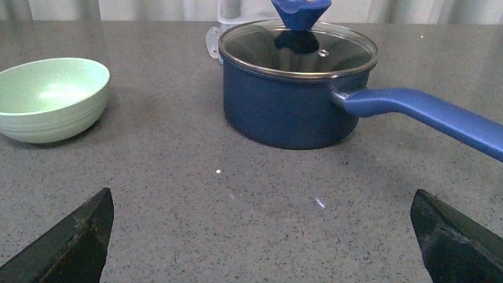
**Question:** Sideways move to line up with the green bowl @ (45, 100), please. Answer in a sentence.
**Answer:** The TCP must translate sideways to align with the green bowl, by 9.0 inches left.

**Question:** Along the approach axis only, how far from the fingertips to the green bowl? Answer in a sentence.
**Answer:** The axial distance from the jaws to the green bowl is 12.4 inches.

